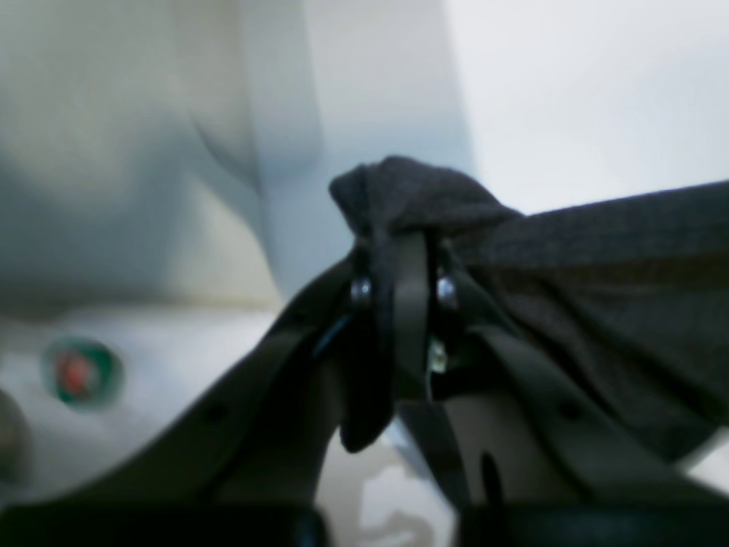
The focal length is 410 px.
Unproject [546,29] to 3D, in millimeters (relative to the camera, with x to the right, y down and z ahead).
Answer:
(134, -180, 294)

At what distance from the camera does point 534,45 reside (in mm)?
296

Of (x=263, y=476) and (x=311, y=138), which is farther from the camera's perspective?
(x=311, y=138)

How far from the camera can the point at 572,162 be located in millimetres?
283

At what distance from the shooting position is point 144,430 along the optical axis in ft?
1.28

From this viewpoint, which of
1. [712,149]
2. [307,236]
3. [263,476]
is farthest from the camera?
[307,236]

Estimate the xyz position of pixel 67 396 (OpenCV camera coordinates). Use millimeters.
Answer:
(-289, 121, 424)

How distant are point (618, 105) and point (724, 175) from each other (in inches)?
3.23

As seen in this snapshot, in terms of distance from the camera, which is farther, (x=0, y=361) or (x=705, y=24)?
(x=0, y=361)

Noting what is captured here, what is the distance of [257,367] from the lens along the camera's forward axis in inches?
2.87

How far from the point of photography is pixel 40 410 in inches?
17.13

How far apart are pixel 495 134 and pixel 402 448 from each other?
0.25 metres

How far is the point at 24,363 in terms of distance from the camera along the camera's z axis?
44.7 cm

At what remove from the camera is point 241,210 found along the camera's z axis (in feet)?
1.20

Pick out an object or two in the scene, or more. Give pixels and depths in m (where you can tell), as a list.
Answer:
- t-shirt (663,245)
- round red-and-green button (80,372): 0.420 m

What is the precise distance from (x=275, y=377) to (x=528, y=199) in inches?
10.56

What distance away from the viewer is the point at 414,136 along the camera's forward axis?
0.32 m

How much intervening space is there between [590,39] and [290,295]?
29.8 centimetres
